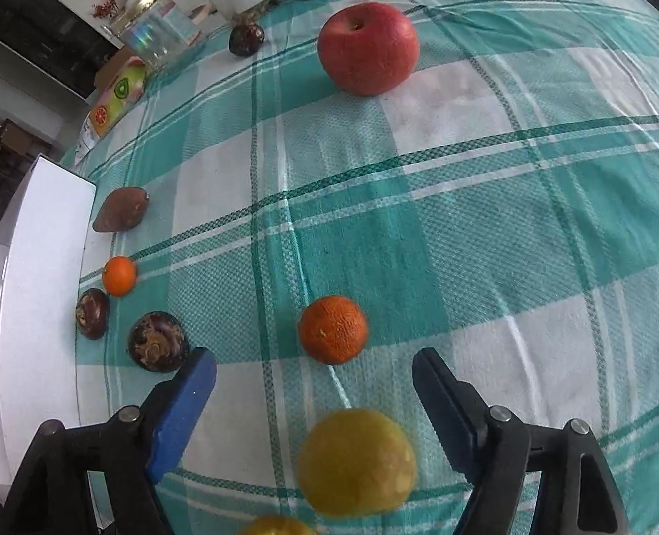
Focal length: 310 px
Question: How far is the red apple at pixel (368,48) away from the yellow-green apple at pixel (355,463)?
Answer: 8 inches

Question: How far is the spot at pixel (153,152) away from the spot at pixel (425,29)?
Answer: 11 inches

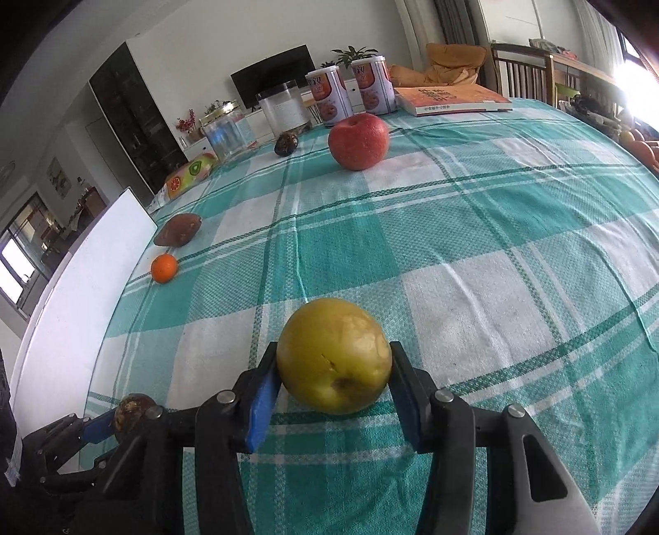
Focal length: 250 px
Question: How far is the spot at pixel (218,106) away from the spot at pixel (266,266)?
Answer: 120 inches

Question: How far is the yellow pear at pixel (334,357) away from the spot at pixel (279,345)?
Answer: 1 inch

